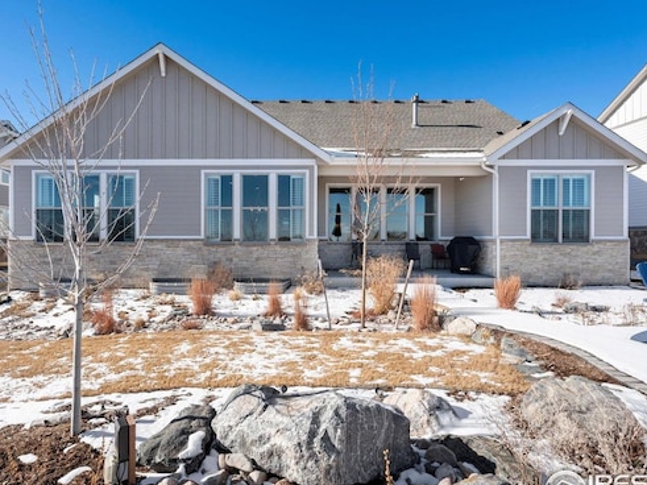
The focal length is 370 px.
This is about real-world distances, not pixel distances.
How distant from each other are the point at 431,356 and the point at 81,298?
4196 mm

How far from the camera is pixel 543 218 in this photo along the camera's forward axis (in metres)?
11.6

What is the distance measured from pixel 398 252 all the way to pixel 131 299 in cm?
858

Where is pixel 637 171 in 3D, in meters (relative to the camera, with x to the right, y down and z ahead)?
(12.57, -2.81, 16.50)

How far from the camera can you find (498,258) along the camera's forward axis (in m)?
11.4

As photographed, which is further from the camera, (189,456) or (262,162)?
(262,162)

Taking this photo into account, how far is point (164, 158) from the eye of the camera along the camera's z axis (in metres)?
9.99

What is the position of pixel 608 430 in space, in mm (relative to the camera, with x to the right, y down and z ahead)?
(2078, 1393, 2910)

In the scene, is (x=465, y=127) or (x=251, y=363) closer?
(x=251, y=363)

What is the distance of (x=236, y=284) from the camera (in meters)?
9.55

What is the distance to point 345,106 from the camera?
15.6 m

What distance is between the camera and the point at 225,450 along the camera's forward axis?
2605mm

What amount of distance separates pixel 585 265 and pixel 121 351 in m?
12.4

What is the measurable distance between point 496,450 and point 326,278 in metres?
8.03

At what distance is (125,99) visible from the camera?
9884mm

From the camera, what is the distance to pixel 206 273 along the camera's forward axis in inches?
395

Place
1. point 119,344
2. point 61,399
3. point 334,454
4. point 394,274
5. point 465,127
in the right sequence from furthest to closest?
point 465,127 → point 394,274 → point 119,344 → point 61,399 → point 334,454

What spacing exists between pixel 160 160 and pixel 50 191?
3.21 m

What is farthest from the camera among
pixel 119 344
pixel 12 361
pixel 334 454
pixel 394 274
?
pixel 394 274

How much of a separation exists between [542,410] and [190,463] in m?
2.83

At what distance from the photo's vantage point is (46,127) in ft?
12.3

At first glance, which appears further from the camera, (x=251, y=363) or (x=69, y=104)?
(x=251, y=363)

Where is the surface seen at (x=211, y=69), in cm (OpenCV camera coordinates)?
(-320, -488, 1026)
